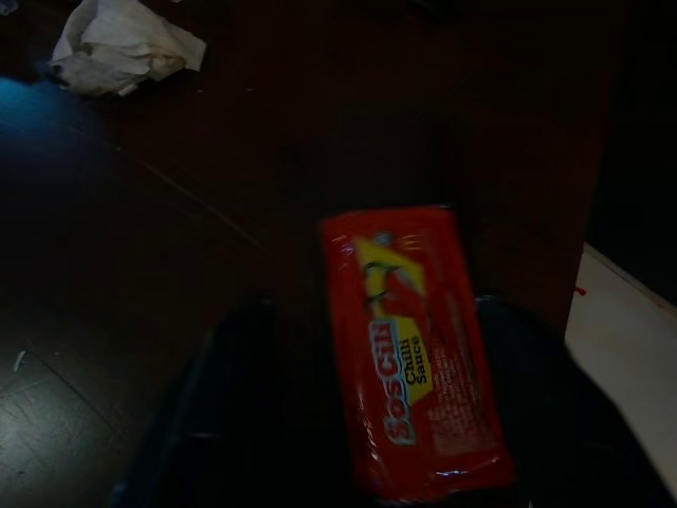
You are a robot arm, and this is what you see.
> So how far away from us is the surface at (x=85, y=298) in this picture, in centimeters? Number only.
11.4
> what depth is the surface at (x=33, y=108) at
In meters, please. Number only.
0.144
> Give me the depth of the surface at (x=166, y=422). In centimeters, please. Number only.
6.8
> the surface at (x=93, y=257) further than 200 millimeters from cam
No.
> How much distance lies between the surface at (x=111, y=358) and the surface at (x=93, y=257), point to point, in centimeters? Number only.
3.0
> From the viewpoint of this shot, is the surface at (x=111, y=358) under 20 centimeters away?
Yes.
